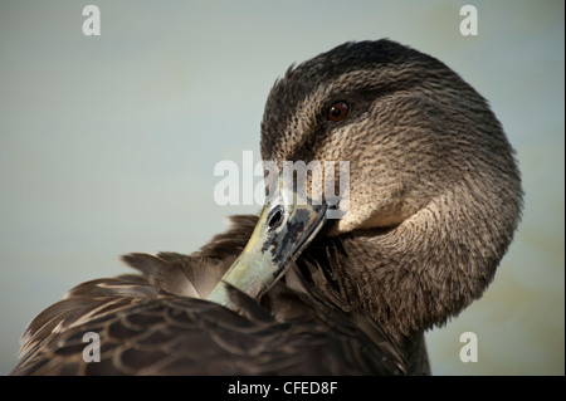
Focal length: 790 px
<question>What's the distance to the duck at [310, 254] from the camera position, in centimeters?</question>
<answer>Approximately 25.4 centimeters.</answer>
